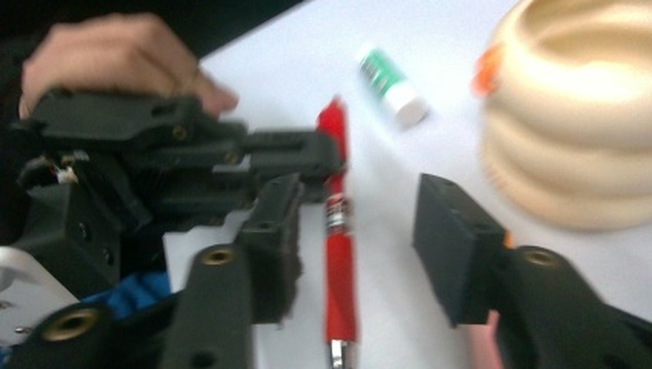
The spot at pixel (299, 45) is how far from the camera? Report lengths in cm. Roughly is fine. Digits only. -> 40
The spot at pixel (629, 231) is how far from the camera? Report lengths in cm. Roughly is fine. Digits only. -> 18
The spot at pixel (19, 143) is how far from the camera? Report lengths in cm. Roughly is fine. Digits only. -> 13
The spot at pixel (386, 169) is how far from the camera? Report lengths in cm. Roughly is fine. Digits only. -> 25
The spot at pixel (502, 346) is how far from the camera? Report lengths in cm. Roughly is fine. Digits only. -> 7
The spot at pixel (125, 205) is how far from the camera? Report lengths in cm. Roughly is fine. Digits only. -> 16
